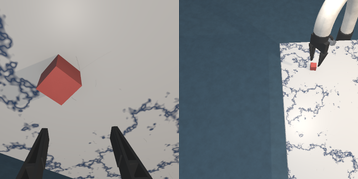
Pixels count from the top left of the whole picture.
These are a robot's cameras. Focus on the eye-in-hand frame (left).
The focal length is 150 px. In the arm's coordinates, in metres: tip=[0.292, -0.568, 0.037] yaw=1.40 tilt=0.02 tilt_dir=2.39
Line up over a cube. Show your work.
Cube: pixel (59, 80)
Where the gripper would land: (76, 83)
Offset right in the picture ≈ -0.017 m
Offset up in the picture ≈ 0.022 m
Picture right, in the arm's axes = (cos(yaw), sin(yaw)) = (cos(1.40), sin(1.40)) = (0.170, 0.985)
Picture up, in the arm's axes = (-sin(yaw), cos(yaw)) = (-0.985, 0.170)
Move = offset right * picture right + offset up * picture up = -0.017 * (0.170, 0.985) + 0.022 * (-0.985, 0.170) = (-0.025, -0.013) m
Target = tip + move = (0.292, -0.568) + (-0.025, -0.013) = (0.267, -0.581) m
Distance to move = sqrt((-0.025)^2 + (-0.013)^2) = 0.028 m
Already lined up (within 0.02 m)? 0.028 >= 0.02, so no
